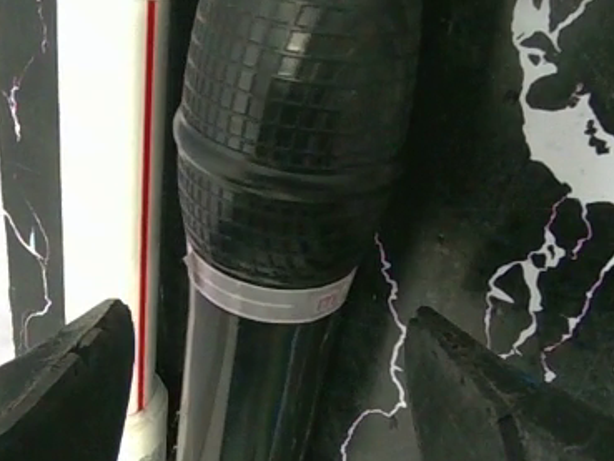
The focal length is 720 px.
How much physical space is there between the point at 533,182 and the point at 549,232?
0.011 meters

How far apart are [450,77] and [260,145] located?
0.044 m

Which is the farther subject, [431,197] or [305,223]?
[431,197]

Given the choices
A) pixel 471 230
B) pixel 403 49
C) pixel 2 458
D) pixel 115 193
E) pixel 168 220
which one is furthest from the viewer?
pixel 168 220

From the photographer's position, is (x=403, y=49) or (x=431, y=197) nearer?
(x=403, y=49)

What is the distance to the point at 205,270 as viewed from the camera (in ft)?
0.477

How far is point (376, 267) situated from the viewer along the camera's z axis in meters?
0.170

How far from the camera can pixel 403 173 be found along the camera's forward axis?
158 mm

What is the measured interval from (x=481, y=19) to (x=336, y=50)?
0.034 m

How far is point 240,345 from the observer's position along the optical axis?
0.151 m

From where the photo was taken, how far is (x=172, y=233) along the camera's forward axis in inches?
7.86

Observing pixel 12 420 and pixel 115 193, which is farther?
pixel 115 193

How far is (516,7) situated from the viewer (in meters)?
0.134

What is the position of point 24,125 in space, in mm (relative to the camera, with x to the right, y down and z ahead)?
(-90, -33, 225)

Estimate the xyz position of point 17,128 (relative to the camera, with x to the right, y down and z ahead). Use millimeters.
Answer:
(-93, -32, 227)

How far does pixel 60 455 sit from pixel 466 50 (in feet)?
0.337

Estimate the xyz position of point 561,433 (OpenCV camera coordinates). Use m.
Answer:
(0.029, 0.023, 0.082)

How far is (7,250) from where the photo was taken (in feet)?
0.828

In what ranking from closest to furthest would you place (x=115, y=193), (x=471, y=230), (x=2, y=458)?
1. (x=2, y=458)
2. (x=471, y=230)
3. (x=115, y=193)

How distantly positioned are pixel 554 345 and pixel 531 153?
0.041 m

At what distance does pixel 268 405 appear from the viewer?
6.34 inches

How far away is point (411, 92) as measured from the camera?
136 millimetres

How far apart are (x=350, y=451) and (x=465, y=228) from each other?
75mm
